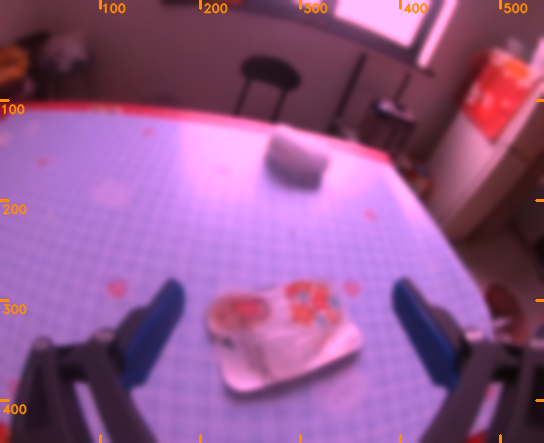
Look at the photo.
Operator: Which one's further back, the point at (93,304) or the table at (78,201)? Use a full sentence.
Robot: Out of the point at (93,304) and the table at (78,201), the one further from the camera is the table at (78,201).
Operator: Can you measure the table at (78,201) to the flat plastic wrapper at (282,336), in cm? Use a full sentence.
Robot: The distance separating the table at (78,201) and the flat plastic wrapper at (282,336) is roughly 33.9 centimetres.
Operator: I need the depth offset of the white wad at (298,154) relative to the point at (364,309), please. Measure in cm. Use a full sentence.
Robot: Relative to the point at (364,309), the white wad at (298,154) is further back by 11.7 centimetres.
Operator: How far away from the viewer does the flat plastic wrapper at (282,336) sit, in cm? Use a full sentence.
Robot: Judging by eye, the flat plastic wrapper at (282,336) is 26.9 centimetres from the camera.
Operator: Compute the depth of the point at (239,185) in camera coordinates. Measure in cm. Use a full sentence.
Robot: The point at (239,185) is at a depth of 40.7 centimetres.
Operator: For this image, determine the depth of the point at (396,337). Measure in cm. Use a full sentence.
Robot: The point at (396,337) is at a depth of 29.2 centimetres.
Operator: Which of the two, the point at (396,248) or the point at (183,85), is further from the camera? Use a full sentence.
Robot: Depth comparison of the point at (396,248) and the point at (183,85): the farther is the point at (183,85).
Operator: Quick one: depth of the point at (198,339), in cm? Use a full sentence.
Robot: The point at (198,339) sits 24.5 centimetres from the camera.
